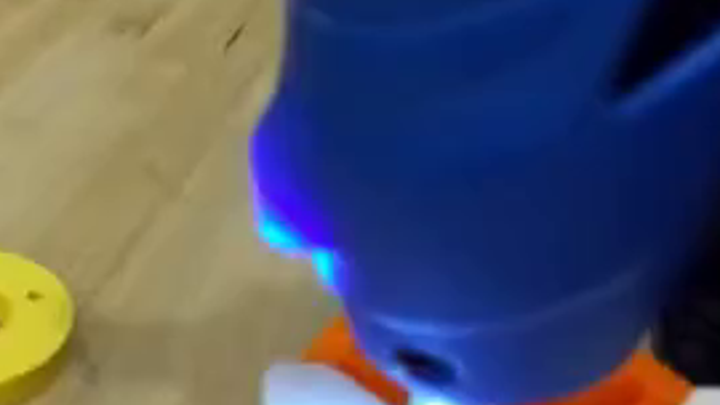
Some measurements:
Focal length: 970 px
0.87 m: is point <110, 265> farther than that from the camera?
nope
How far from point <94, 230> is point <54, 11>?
around 0.275 m
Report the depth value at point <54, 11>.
around 0.682 m
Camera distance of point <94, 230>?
around 0.471 m
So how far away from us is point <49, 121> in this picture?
around 0.554 m
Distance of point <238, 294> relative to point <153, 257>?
around 0.048 m
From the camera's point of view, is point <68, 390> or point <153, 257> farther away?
point <153, 257>
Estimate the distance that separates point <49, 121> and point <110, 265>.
around 0.144 m
